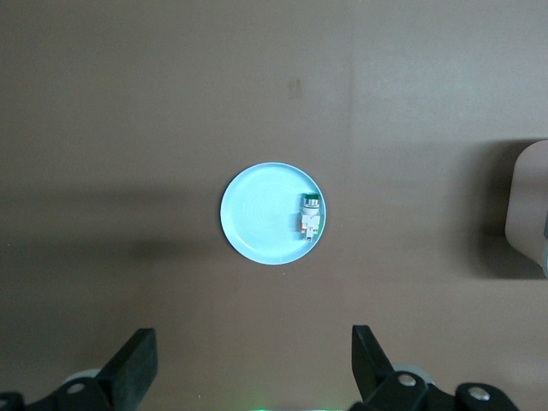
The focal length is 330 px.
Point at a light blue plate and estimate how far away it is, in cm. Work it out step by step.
Location: (261, 201)
Edge pixels: (220, 213), (325, 213)
Apparent size = 325 - 220 = 105 px
True size ≈ 18.6 cm
Depth = focal length × true size / apparent size = 330 × 18.6 / 105 = 58.5 cm
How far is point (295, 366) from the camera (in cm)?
66.8
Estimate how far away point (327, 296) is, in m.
0.63
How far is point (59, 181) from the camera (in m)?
0.59
